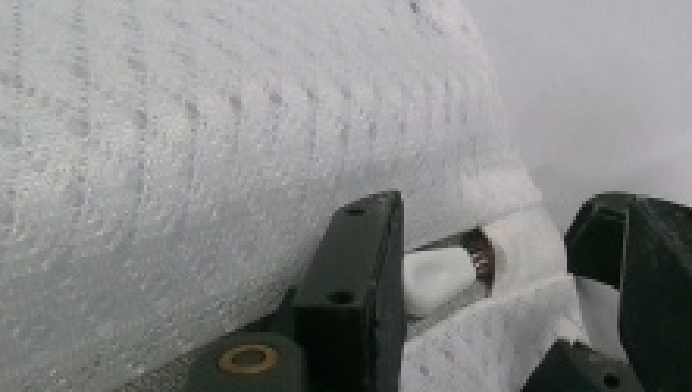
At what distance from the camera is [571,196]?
0.181m

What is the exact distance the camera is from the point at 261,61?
0.392 feet

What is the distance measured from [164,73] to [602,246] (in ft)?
0.375

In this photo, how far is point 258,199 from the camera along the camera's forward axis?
100 millimetres

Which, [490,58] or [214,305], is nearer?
[214,305]

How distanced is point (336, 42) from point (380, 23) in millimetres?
16

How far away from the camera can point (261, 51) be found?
12.1cm

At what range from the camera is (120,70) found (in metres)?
0.102

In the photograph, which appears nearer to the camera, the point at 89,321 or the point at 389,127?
the point at 89,321

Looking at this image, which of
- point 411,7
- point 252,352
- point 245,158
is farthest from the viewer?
point 411,7

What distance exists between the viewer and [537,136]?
0.177 meters

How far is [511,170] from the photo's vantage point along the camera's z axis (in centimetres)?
16.4

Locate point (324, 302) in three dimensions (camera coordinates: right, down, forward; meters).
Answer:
(-0.002, 0.012, 0.075)

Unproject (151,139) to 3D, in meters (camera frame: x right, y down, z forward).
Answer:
(-0.026, -0.008, 0.099)

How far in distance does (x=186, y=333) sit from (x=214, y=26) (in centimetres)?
5.2

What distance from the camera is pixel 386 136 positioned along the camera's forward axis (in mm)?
126

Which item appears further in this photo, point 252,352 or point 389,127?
point 389,127

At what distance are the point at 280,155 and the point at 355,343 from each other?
0.127 feet

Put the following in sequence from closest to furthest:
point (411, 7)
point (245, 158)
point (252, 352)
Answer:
point (252, 352)
point (245, 158)
point (411, 7)

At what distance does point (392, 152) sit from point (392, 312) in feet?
0.142

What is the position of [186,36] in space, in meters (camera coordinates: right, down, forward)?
(-0.024, -0.025, 0.113)

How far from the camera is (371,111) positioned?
125 millimetres

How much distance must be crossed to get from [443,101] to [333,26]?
0.027 meters
